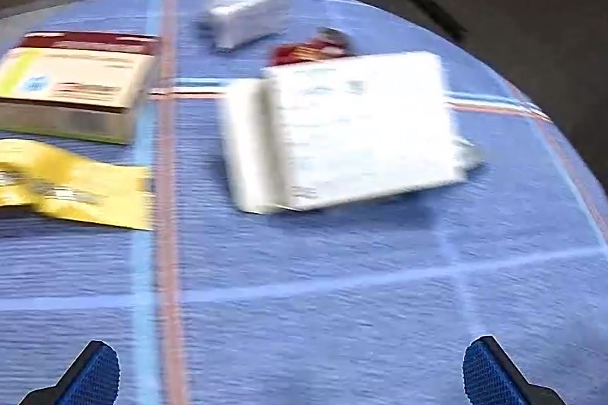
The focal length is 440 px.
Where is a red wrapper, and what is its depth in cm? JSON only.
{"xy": [312, 51], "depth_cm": 27.6}
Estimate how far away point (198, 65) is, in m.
0.301
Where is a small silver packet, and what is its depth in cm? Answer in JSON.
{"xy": [241, 10], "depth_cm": 29.6}
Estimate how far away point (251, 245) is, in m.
0.222
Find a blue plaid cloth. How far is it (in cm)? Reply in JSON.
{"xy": [305, 318], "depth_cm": 20.5}
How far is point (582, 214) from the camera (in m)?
0.292
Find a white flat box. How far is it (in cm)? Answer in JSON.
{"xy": [341, 130], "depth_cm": 22.1}
